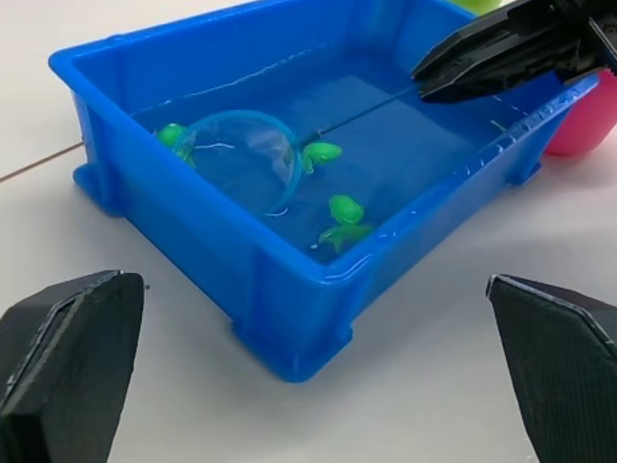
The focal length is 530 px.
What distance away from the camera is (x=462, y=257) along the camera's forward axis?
290 mm

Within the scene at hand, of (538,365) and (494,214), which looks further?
(494,214)

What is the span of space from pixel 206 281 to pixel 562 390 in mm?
181

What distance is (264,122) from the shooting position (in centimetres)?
30.6

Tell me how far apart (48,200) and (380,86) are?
236mm

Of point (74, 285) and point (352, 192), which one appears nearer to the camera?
point (74, 285)

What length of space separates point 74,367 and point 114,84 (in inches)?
8.77

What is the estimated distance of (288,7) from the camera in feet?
1.04

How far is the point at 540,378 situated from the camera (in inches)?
3.11

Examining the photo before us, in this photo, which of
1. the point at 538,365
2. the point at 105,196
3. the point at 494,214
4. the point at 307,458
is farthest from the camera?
the point at 494,214

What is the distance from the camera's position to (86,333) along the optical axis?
6.9 cm

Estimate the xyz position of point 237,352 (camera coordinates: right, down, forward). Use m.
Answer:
(-0.031, 0.053, 0.225)

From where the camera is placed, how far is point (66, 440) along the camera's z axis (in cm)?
6.1

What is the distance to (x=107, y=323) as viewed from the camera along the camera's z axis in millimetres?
78

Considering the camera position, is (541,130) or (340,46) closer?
(541,130)

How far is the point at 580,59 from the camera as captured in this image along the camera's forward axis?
24.4 centimetres

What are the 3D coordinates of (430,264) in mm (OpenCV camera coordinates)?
(65, 18, 279)

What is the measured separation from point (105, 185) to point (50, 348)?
7.96 inches

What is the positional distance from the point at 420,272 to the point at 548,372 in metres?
0.20

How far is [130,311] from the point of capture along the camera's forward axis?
9.2 cm

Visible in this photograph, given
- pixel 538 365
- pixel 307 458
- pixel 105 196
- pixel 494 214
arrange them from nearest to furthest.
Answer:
pixel 538 365, pixel 307 458, pixel 105 196, pixel 494 214

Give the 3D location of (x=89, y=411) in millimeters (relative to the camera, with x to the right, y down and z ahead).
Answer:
(-30, 24, 69)

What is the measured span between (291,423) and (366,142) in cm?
18.5
